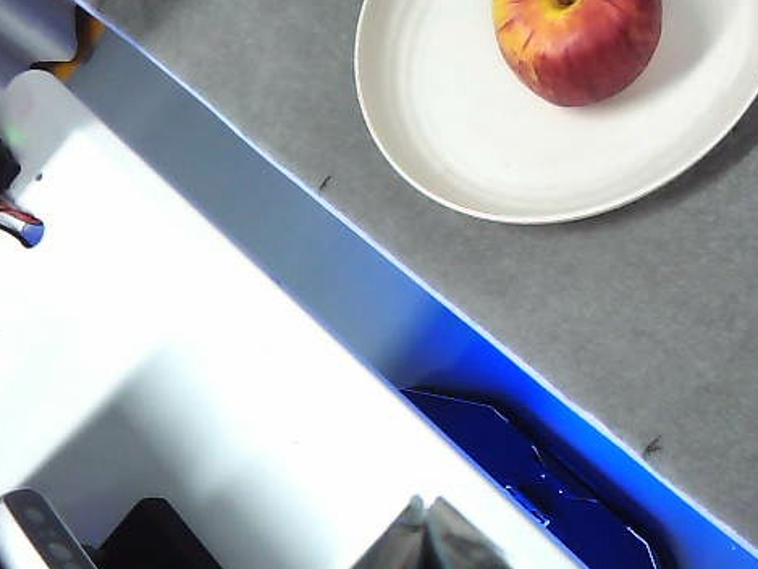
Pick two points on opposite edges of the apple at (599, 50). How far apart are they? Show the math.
True span ≈ 6.7 cm
Opposite edges: (500, 50), (655, 50)
Span in pixels = 655 − 500 = 155 px
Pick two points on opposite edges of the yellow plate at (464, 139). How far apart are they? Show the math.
True span ≈ 18.1 cm
Opposite edges: (362, 108), (747, 108)
Span in pixels = 747 − 362 = 385 px
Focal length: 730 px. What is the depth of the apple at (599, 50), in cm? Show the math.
Distance from the camera = focal length × true span ÷ span in pixels = 730 × 6.7 ÷ 155 = 31.6 cm
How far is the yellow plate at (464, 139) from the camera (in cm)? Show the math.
Distance from the camera = focal length × true span ÷ span in pixels = 730 × 18.1 ÷ 385 = 34.3 cm
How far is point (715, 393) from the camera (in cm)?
31.1
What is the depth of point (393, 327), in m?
1.214
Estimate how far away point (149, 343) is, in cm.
41.2
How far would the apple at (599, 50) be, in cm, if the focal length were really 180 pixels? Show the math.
Distance from the camera = focal length × true span ÷ span in pixels = 180 × 6.7 ÷ 155 = 7.8 cm
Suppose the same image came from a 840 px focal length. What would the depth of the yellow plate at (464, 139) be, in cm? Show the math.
Distance from the camera = focal length × true span ÷ span in pixels = 840 × 18.1 ÷ 385 = 39.5 cm
